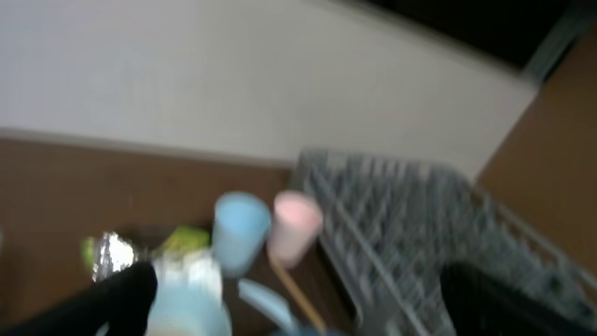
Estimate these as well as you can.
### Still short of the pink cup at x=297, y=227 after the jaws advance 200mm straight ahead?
Yep.

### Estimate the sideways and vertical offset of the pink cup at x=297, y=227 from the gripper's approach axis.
5mm left; 185mm down.

